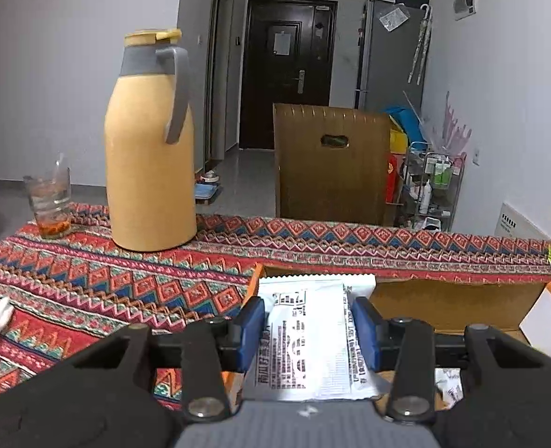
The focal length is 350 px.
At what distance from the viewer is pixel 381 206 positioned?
3.789 feet

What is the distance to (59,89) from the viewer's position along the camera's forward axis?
2.506m

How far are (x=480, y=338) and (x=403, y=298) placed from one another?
264 mm

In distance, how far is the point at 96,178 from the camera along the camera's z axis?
9.179 feet

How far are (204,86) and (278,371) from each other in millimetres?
3494

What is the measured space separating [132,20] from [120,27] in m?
0.119

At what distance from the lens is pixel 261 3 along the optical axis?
405.7 centimetres

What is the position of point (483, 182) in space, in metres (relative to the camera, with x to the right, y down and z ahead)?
(1.068, -0.213, 1.574)

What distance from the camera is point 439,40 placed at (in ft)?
7.256

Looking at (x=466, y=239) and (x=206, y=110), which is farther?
(x=206, y=110)

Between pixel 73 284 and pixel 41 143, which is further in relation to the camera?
pixel 41 143

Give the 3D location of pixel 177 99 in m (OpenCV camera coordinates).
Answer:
(-0.123, -0.152, 0.405)

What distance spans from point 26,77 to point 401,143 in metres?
3.388

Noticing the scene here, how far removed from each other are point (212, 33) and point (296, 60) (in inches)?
59.09

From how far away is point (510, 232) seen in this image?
1.264 meters

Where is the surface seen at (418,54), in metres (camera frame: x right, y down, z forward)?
(1.183, -1.450, 2.554)

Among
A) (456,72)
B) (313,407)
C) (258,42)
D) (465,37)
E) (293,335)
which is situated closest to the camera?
(313,407)

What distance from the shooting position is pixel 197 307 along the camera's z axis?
38.2 centimetres

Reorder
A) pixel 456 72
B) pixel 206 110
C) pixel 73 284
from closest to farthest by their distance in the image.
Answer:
pixel 73 284, pixel 456 72, pixel 206 110

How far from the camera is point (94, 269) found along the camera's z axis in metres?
0.435

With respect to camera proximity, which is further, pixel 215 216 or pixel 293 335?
pixel 215 216

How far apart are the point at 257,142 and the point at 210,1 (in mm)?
2258

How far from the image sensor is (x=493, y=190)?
147.1cm
